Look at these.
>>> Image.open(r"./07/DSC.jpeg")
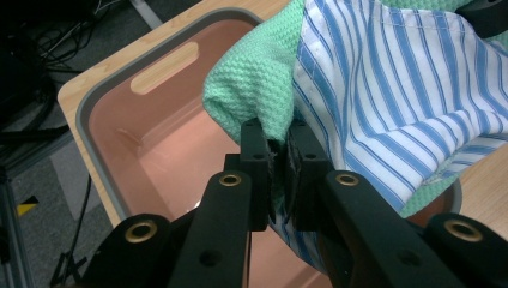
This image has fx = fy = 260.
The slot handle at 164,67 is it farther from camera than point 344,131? Yes.
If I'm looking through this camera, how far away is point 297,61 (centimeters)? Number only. 9.9
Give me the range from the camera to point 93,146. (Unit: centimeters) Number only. 22.0
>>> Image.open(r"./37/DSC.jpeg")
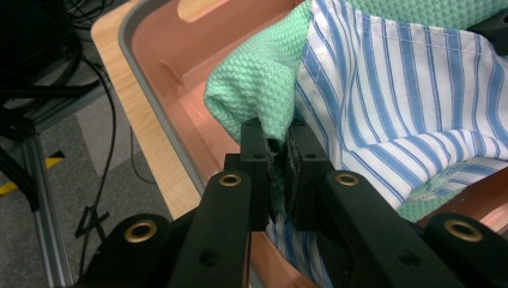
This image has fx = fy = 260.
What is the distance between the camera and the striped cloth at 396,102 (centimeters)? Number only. 11.1
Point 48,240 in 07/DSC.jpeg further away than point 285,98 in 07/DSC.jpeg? Yes.
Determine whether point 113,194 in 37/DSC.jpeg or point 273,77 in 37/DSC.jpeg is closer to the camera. point 273,77 in 37/DSC.jpeg
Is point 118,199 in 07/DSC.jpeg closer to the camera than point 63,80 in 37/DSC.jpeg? Yes.
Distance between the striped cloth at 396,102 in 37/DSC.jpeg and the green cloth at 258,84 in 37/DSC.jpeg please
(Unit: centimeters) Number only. 6.1
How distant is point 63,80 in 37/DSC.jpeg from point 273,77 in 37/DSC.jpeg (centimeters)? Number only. 152.6
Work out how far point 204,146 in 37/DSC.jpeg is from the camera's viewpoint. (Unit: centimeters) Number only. 24.0
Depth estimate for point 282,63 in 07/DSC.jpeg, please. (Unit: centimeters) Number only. 9.9
